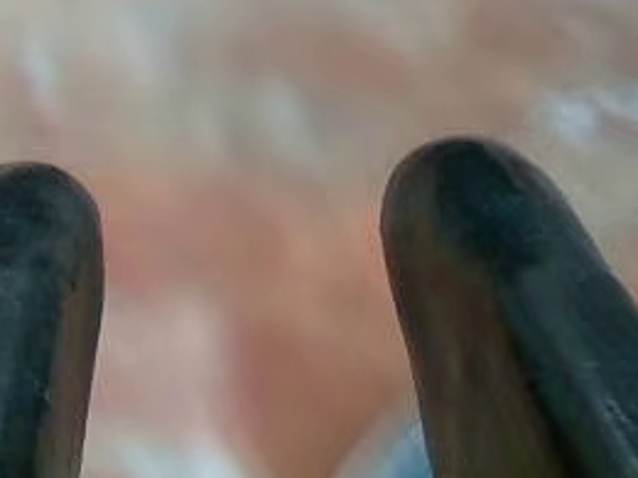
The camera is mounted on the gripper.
In this photo, does the surface at [420, 79] lie less than 64 centimeters from the point the shot was taken from? Write 1 for yes and 0 for no.
=> 1
What's nearer the camera in this picture, the surface at [3, 118] or the surface at [487, 192]? Answer in a sentence.
=> The surface at [487, 192] is closer to the camera.
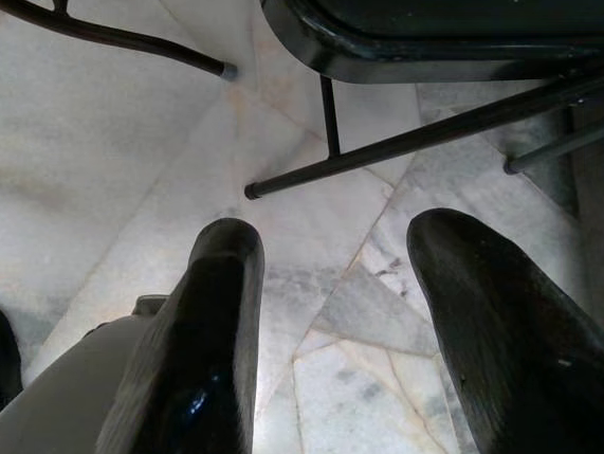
In this photo, does the surface at [472, 398] lie less than 3.3 centimeters from the point the shot was taken from? Write 1 for yes and 0 for no.
=> 0
What's nearer the camera in this picture, the surface at [406, 149] or the surface at [206, 163]? Answer in a sentence.
=> The surface at [406, 149] is closer to the camera.
